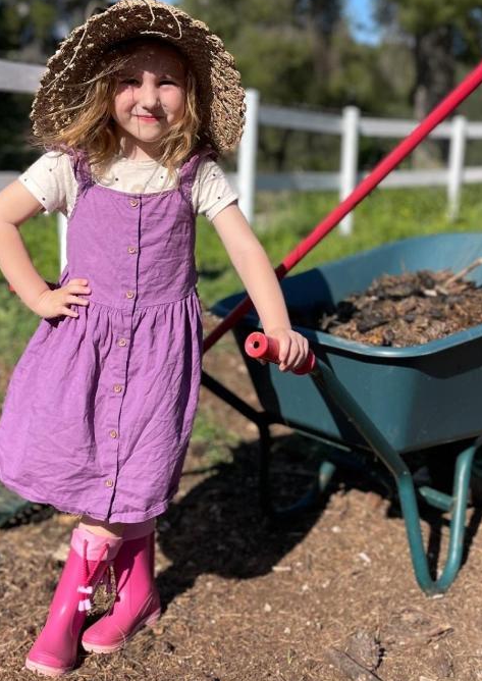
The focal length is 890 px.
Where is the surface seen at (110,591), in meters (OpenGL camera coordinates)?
(-0.36, -0.70, -2.53)

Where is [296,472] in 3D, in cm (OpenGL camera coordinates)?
(22, -53, -362)

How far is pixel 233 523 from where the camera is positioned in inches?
126

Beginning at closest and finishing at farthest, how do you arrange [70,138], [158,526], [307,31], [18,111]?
[70,138] < [158,526] < [18,111] < [307,31]

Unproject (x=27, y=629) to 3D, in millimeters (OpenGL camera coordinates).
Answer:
(-587, -792, -2506)

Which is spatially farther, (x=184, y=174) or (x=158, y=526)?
(x=158, y=526)

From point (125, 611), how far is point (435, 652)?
847mm

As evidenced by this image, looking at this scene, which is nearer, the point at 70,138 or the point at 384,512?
the point at 70,138

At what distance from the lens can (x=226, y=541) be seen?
3.08m

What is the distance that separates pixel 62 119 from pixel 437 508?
1.86 metres

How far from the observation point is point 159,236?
2.15 m

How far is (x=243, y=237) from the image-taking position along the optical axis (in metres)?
2.21

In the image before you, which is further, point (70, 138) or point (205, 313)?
point (205, 313)

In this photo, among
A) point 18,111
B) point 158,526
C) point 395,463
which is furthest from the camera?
point 18,111

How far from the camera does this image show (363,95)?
18.3 meters

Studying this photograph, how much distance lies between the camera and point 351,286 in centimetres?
330

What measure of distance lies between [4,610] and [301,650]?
86 centimetres

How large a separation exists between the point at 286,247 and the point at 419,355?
4.95 metres

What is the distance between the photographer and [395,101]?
20.2 m

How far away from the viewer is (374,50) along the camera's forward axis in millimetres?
18145

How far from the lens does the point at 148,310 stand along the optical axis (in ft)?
7.10

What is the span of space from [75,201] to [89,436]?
0.57 meters

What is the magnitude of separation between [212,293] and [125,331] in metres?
3.45
